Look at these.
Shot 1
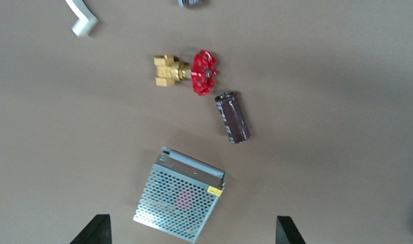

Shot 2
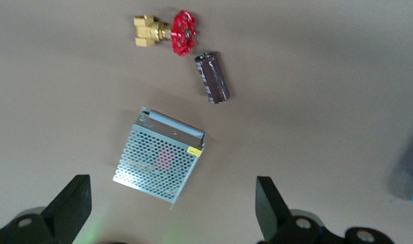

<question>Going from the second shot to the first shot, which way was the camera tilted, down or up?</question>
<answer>up</answer>
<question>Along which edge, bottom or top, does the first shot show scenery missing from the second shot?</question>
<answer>top</answer>
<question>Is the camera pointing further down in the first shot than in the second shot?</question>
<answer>no</answer>
